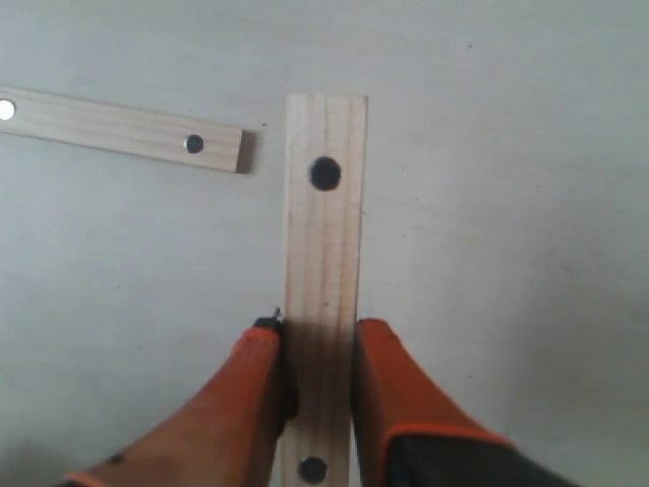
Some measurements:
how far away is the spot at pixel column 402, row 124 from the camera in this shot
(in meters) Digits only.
0.199

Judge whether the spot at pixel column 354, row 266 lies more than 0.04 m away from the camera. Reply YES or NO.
YES

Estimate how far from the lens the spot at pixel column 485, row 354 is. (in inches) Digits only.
8.0

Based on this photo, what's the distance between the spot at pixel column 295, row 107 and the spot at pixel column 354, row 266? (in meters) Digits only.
0.033

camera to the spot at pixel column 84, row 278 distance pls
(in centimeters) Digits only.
20.4

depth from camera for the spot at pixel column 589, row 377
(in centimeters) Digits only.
20.2

